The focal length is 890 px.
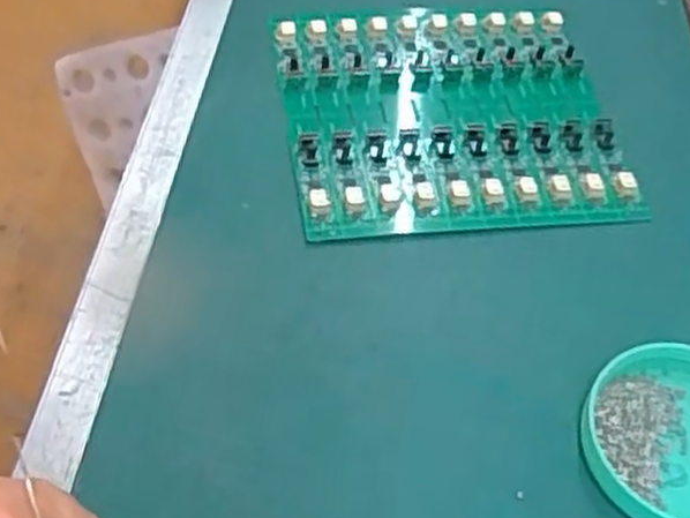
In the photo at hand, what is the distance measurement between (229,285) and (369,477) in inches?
3.49

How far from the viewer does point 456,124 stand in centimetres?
38.3

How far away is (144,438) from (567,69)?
25.5 cm

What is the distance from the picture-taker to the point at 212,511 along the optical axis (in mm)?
270

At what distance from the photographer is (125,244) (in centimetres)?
33.3

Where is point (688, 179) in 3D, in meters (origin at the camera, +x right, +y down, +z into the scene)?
(0.144, -0.033, 0.384)

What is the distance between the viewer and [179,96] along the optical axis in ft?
1.27

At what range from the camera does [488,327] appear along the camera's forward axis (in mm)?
324

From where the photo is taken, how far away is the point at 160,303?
0.32 metres

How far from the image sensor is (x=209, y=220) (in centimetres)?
34.3

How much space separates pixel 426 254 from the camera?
0.35 metres

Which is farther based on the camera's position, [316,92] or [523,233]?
[316,92]

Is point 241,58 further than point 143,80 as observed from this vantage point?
No

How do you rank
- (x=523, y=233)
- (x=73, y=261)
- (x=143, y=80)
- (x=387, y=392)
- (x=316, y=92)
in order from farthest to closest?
(x=73, y=261), (x=143, y=80), (x=316, y=92), (x=523, y=233), (x=387, y=392)

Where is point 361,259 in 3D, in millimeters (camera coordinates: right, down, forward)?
(6, 0, 341)

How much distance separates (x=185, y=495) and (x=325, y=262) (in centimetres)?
10.7

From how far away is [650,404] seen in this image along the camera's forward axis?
0.31 metres

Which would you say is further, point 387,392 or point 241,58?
point 241,58

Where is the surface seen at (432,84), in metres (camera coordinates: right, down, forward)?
(0.038, -0.076, 0.399)

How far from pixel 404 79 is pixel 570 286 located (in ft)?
0.40

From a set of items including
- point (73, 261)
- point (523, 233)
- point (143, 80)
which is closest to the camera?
point (523, 233)

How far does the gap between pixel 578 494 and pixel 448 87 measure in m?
0.19
